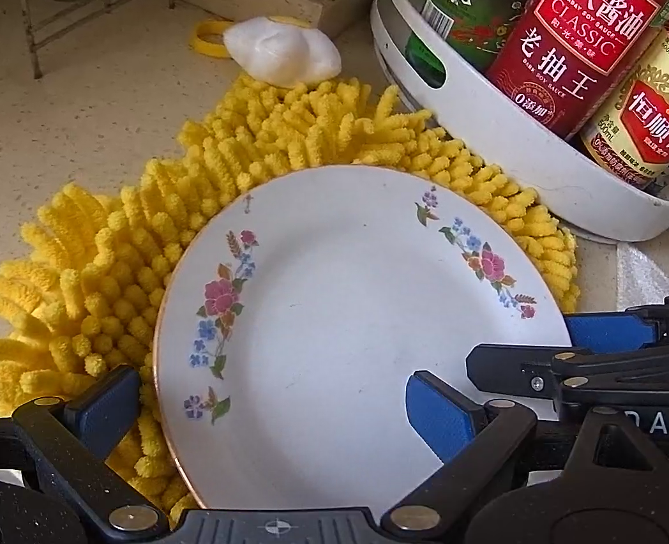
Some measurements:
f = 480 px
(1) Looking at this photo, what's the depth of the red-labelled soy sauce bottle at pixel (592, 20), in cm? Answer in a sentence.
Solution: Measured from the camera, the red-labelled soy sauce bottle at pixel (592, 20) is 17.1 centimetres away.
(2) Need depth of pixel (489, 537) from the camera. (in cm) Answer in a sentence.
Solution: Pixel (489, 537) sits 5.6 centimetres from the camera.
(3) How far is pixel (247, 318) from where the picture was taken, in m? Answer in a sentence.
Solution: The depth of pixel (247, 318) is 0.158 metres.
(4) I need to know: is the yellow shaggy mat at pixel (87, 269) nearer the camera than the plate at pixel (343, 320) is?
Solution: Yes.
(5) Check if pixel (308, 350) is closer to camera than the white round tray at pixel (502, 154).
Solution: Yes.
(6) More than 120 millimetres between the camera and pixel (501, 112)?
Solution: Yes.
